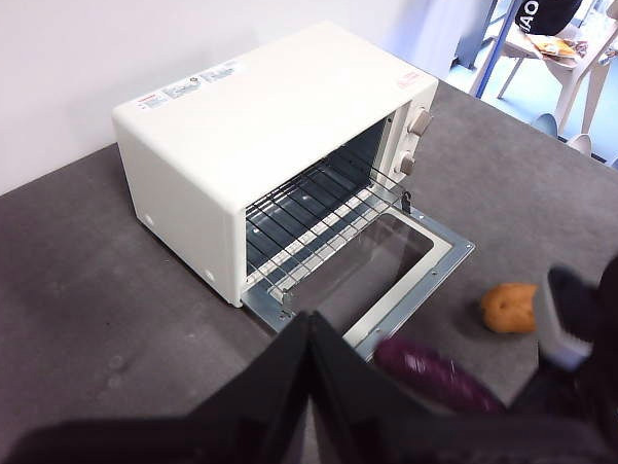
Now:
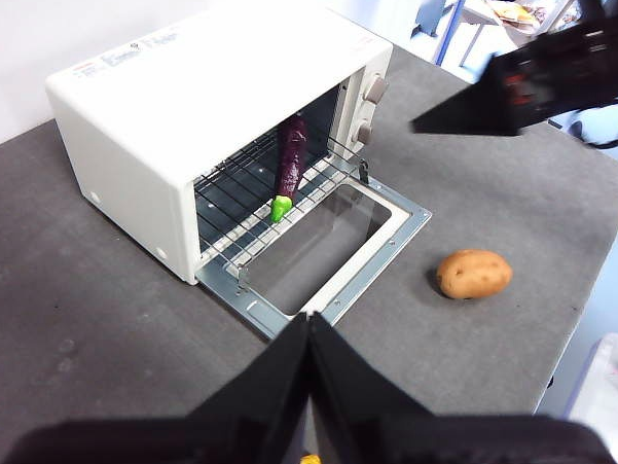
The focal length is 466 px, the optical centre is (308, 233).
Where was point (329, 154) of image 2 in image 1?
[372, 184]
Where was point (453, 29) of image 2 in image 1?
[494, 62]
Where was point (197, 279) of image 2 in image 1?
[242, 302]
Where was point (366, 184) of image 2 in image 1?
[408, 214]
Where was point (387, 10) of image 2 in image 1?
[427, 44]
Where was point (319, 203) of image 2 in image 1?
[361, 231]
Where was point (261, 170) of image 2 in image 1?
[305, 197]
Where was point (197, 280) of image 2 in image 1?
[242, 303]
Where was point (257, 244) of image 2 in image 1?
[301, 269]
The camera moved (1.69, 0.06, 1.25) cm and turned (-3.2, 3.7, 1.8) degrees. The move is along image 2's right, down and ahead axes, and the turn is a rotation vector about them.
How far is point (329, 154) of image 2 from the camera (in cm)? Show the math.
Match in image 1: (372, 184)
Lens distortion: small
Without the rotation = (372, 184) rotated by (3.2, -3.7, -1.8) degrees = (340, 156)
Shift in x = 340 - 329 = 11 px
Pixels from centre = 340 - 308 = 32 px
Depth = (focal length · move right - pixels from centre · move ahead) / shift = (466 · 1.69 - 32 · 1.25) / 11 = (787.54 - 40) / 11 = 747.54 / 11 = 68.0 cm
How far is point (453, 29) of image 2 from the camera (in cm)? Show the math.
Match in image 1: (494, 62)
Lens distortion: small
Without the rotation = (494, 62) rotated by (3.2, -3.7, -1.8) degrees = (458, 31)
Shift in x = 458 - 453 = 5 px, too small to triangulate
Depth ≈ 129.7 cm
